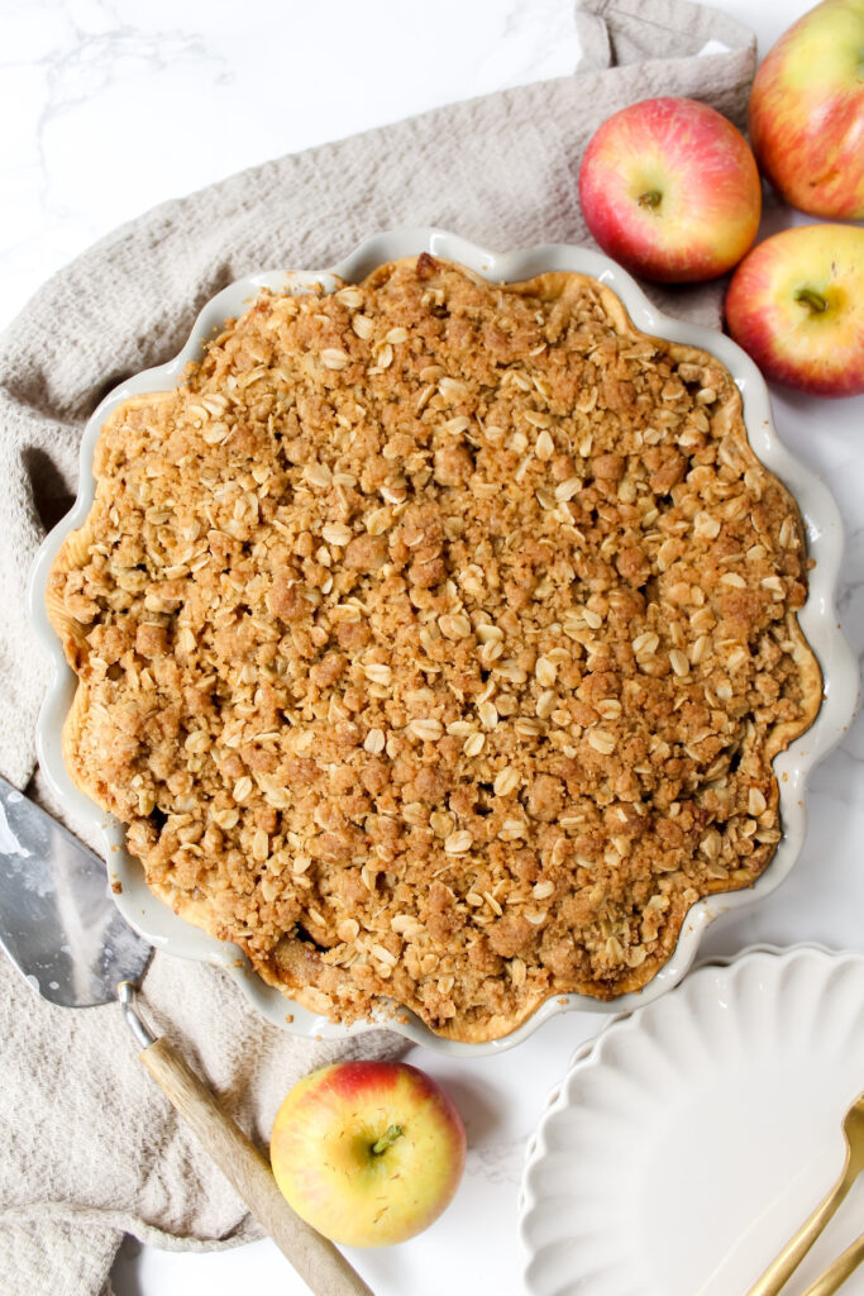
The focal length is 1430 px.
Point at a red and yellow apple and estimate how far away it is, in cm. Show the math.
Position in the image: (368, 1152)
Endpoints: (272, 1139), (464, 1166)
Apparent size = √((464 − 272)² + (1166 − 1139)²) = 194 px
Physical size ≈ 7.2 cm
Depth = focal length × physical size / apparent size = 1430 × 7.2 / 194 = 53.1 cm
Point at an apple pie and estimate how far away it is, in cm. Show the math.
Position in the image: (437, 642)
Endpoints: (301, 299), (580, 991)
Apparent size = √((580 − 301)² + (991 − 299)²) = 746 px
Physical size ≈ 26.0 cm
Depth = focal length × physical size / apparent size = 1430 × 26.0 / 746 = 49.8 cm
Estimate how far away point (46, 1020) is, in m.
0.57
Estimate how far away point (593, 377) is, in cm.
50.1
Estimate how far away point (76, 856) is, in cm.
55.7
